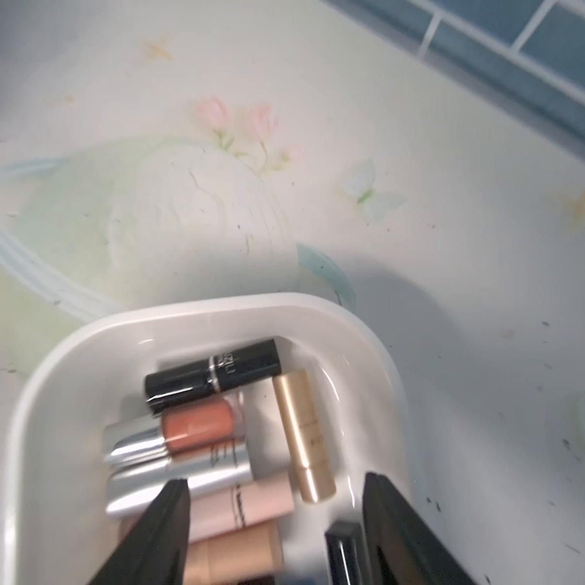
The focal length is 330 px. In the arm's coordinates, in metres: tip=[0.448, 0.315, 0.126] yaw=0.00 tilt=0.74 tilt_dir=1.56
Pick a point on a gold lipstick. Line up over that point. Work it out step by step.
Gold lipstick: pixel (304, 436)
Going straight down, the gripper lands at: (268, 445)
Gap right in the image: about 0.020 m
Gap up in the image: about 0.006 m
Image right, in the arm's axes = (cos(yaw), sin(yaw)) = (cos(0.00), sin(0.00)) = (1.000, 0.000)
Image up, in the arm's axes = (-sin(yaw), cos(yaw)) = (0.000, 1.000)
Move = gap right * image right + gap up * image up = 0.020 * (1.000, 0.000) + 0.006 * (0.000, 1.000) = (0.020, 0.006) m
New position = tip + move = (0.448, 0.315) + (0.020, 0.006) = (0.468, 0.321) m
Distance to move = sqrt(0.020^2 + 0.006^2) = 0.021 m
Lined up before the move (within 0.02 m)? 0.021 >= 0.02, so no
